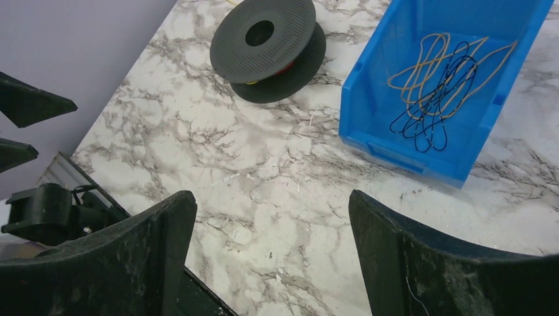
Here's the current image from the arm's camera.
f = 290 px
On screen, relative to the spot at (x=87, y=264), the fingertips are higher.
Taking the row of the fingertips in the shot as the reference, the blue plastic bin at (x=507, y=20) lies above it.
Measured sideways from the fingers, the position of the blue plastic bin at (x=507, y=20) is 0.289 meters to the right.
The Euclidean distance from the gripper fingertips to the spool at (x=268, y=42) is 0.380 meters.
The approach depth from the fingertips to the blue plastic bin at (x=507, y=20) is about 0.279 meters.
